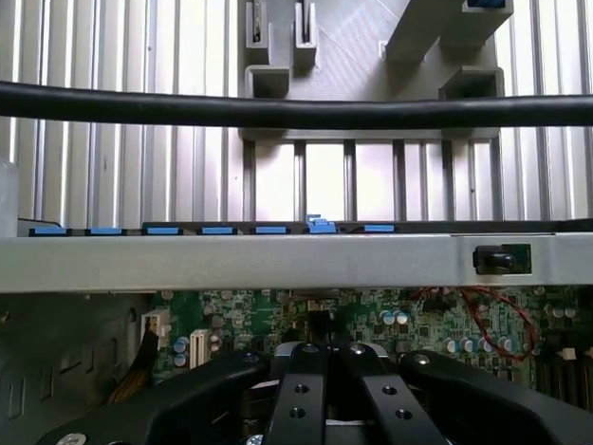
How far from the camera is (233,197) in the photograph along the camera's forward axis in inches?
11.31

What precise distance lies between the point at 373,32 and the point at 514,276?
246 mm

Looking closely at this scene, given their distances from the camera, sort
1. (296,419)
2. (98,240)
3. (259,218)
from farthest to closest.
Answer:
(259,218)
(98,240)
(296,419)

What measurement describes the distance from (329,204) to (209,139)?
4.18 inches

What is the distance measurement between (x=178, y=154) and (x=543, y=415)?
271 mm

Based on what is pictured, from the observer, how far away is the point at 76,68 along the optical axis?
0.290 meters

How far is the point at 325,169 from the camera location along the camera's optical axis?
29.4 cm

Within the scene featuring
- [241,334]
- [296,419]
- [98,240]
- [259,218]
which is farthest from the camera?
[259,218]

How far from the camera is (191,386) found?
3.62 inches

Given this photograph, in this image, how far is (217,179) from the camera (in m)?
0.288

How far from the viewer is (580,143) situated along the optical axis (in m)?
0.307

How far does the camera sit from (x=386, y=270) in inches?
4.59

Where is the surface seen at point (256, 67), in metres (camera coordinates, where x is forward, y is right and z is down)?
(0.250, -0.027, -0.103)

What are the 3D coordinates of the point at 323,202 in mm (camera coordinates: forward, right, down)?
(291, 21, -15)

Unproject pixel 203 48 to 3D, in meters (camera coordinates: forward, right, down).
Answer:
(0.295, -0.074, -0.137)

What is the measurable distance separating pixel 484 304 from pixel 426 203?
0.086 metres

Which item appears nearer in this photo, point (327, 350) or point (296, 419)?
point (296, 419)

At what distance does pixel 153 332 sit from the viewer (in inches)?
8.71

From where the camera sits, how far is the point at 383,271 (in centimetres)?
11.6

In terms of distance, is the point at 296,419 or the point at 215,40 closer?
the point at 296,419

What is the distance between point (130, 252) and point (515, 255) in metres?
0.123

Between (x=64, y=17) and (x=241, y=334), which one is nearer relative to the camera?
(x=241, y=334)

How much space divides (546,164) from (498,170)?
0.042 metres
